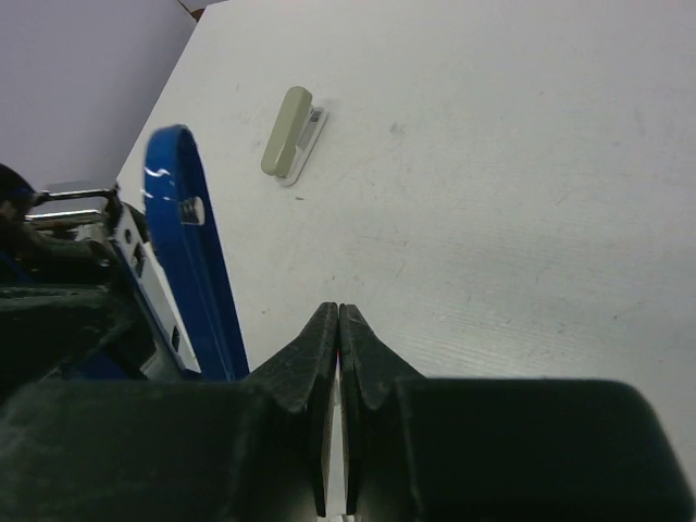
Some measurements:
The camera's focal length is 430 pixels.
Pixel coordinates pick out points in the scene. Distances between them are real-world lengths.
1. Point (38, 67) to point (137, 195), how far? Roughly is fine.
241 millimetres.
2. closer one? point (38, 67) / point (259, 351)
Point (259, 351).
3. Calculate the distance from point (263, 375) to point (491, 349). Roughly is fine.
275 millimetres.
